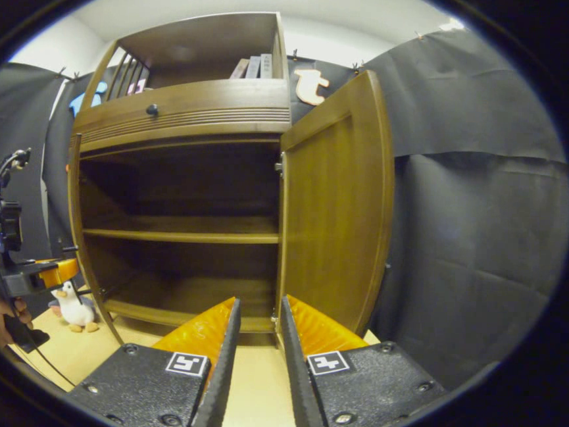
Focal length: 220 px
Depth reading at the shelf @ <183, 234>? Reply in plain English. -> 0.422 meters from the camera.
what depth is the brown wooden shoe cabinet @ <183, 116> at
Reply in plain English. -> Its depth is about 0.345 meters.
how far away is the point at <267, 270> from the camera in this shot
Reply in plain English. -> Around 0.779 meters.
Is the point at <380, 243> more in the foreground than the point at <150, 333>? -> yes
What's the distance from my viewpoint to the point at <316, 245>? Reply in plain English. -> Close to 0.253 meters.
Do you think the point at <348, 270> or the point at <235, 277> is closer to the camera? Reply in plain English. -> The point at <348, 270> sits closer.
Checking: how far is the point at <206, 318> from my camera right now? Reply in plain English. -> 0.105 meters, roughly.
